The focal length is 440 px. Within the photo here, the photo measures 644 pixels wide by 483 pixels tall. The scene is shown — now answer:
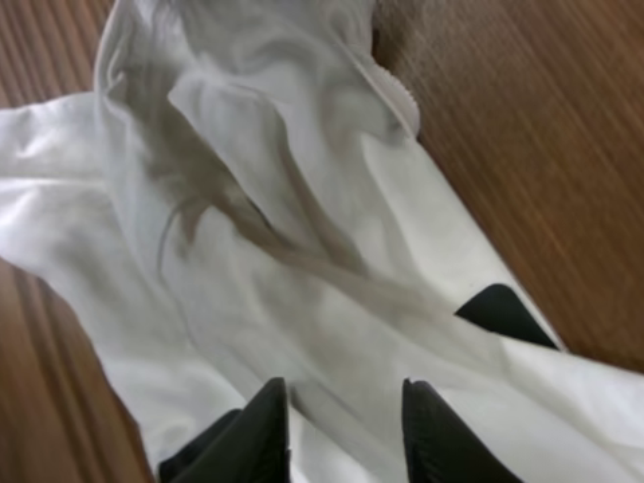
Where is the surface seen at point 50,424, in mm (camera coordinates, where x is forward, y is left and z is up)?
(168, 100, -68)

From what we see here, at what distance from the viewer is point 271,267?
0.14 m

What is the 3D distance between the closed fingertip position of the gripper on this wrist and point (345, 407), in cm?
4.2

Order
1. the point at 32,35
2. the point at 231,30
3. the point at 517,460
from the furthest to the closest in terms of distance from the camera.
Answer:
the point at 32,35 > the point at 231,30 > the point at 517,460

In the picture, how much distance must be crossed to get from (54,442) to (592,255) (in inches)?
8.08

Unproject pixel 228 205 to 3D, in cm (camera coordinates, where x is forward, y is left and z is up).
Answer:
(14.9, 3.1, 1.2)

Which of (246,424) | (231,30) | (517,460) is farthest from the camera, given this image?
(231,30)

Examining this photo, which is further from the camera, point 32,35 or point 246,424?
point 32,35

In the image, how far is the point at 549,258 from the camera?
0.477 ft

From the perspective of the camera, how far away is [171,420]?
5.86 inches

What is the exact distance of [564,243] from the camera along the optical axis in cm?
14.5

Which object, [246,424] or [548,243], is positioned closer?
[246,424]

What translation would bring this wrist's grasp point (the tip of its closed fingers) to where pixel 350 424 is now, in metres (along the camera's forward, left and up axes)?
(0.039, -0.002, -0.022)

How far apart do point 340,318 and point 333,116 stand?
0.220ft

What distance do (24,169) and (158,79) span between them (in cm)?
5.9

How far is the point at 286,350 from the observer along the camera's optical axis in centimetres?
13.4

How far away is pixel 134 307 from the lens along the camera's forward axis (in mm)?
151

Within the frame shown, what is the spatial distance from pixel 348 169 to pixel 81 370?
0.12 meters

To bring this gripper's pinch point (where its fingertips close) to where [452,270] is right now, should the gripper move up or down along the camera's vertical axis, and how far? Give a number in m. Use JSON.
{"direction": "up", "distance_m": 0.025}

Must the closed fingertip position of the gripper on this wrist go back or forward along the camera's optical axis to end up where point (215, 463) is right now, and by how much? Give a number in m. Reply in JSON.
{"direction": "back", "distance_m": 0.032}

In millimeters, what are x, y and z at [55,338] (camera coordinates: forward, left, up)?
(171, 100, -37)

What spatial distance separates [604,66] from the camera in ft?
0.49

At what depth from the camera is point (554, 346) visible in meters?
0.14

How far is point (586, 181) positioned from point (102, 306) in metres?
0.17

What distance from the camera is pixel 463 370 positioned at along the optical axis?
134mm

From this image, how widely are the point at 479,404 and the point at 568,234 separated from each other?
0.217 feet

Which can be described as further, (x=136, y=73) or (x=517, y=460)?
(x=136, y=73)
